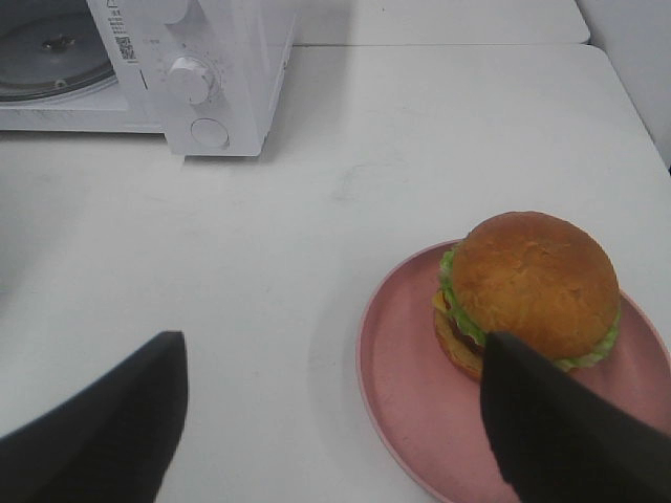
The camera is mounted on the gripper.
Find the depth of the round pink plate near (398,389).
Around 371 millimetres.
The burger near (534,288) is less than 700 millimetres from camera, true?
Yes.
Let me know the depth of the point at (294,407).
Around 372 millimetres.
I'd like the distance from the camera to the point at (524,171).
Around 524 millimetres.
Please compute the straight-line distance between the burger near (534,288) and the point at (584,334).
Around 39 millimetres.
